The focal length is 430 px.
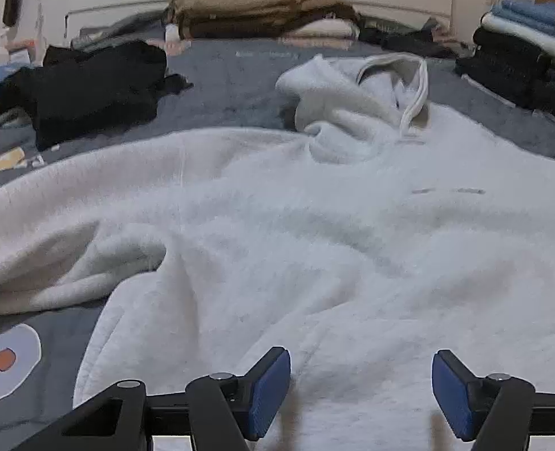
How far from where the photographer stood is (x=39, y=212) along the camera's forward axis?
13.19 inches

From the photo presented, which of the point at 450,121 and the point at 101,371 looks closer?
the point at 101,371

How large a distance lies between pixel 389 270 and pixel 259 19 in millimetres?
1299

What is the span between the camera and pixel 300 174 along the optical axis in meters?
0.449

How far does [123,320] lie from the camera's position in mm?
221

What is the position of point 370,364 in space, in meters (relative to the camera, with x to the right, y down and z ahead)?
(0.045, 0.069, 0.200)

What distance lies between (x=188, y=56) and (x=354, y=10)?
80.0 centimetres

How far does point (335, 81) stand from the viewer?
48.8 cm

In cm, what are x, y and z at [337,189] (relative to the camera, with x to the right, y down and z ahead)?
(5.9, -3.6, 41.6)

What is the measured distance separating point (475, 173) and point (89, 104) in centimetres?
52.3

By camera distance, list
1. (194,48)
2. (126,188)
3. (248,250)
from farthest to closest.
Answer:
(194,48), (126,188), (248,250)

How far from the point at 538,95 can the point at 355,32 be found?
844mm

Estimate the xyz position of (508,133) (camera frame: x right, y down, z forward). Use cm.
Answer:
(39.4, -16.9, 65.4)

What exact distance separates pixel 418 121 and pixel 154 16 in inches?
52.15

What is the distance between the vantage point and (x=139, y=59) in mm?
714

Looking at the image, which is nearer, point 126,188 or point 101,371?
point 101,371

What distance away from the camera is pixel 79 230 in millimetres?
292

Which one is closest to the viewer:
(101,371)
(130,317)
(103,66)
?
(101,371)

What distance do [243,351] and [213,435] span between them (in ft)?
0.537

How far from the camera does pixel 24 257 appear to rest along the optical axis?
27.4 centimetres

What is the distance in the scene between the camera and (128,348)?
0.206m

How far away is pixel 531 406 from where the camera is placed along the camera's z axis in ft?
0.244

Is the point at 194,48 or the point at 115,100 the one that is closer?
the point at 115,100
